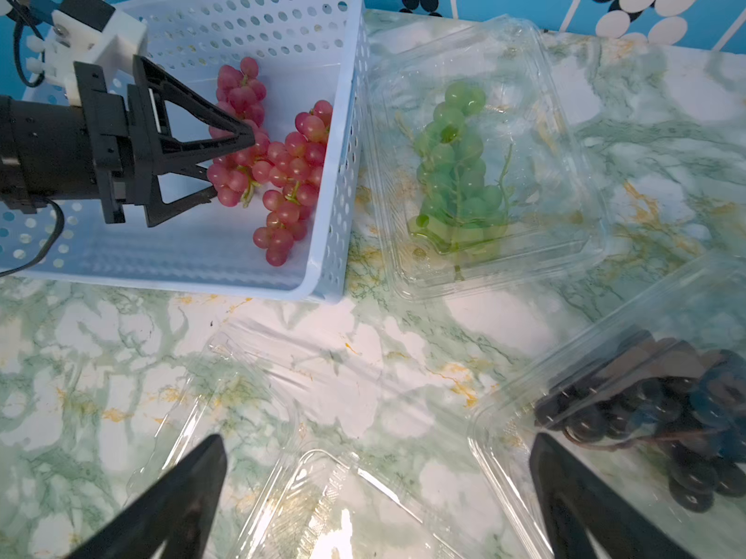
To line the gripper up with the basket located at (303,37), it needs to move 6.7 cm to the left.
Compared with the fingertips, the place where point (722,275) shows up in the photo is higher.
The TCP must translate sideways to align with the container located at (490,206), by 8.7 cm to the right.
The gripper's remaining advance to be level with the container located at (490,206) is 16.5 cm.
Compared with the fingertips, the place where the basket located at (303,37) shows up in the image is higher.
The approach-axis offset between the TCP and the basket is 30.1 cm.
